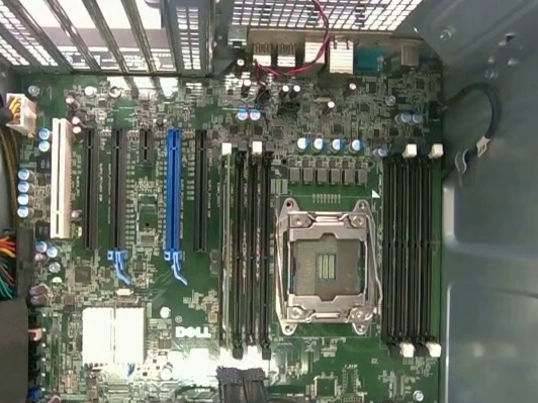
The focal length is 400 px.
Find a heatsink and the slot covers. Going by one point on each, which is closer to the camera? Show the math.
Heatsink: at (109, 335), depth ≈ 29.3 cm
Slot covers: at (20, 31), depth ≈ 24.0 cm
Comparison: 24.0 < 29.3
Closer: slot covers
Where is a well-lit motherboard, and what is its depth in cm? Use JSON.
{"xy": [153, 218], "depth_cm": 30.3}
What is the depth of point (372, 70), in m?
0.31
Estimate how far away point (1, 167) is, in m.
0.29
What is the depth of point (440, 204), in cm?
31.1
